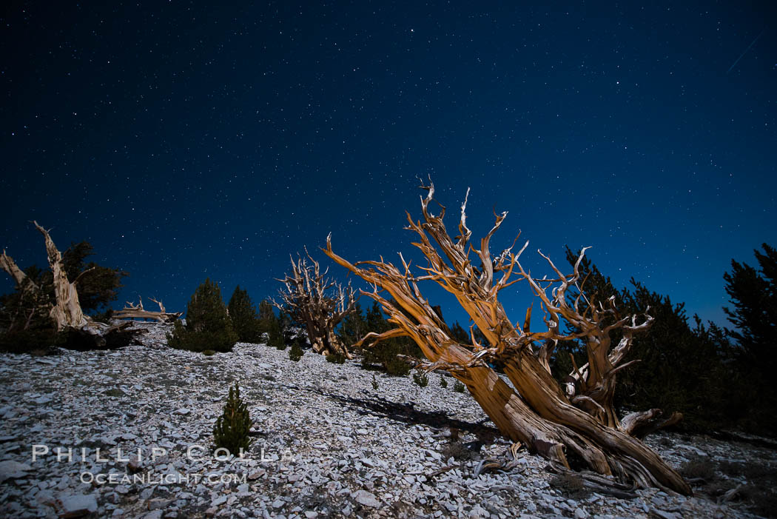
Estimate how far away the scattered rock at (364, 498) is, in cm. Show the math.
Opposite edges: (352, 493), (380, 505)
Actual size ~ 34.0 cm
Size in pixels = sqrt((380 - 352)**2 + (505 - 493)**2) = 30 px
Focal length ~ 300 px
Distance = focal length * actual size / size in pixels = 300 * 34.0 / 30 = 340.0 cm
